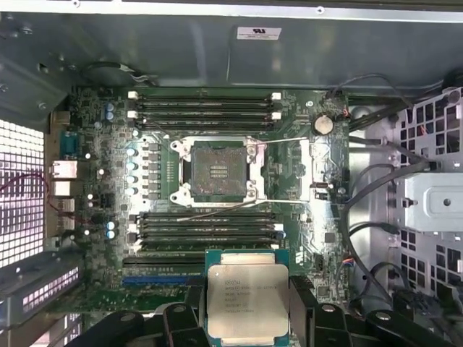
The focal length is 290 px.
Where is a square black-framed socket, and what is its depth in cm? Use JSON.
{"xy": [218, 173], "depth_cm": 30.7}
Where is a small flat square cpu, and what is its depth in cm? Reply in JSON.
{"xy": [246, 299], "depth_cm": 14.4}
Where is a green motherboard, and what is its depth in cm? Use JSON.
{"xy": [102, 217], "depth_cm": 30.3}
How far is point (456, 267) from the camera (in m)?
0.246
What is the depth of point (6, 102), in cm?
20.7
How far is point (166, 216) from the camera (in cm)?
30.5
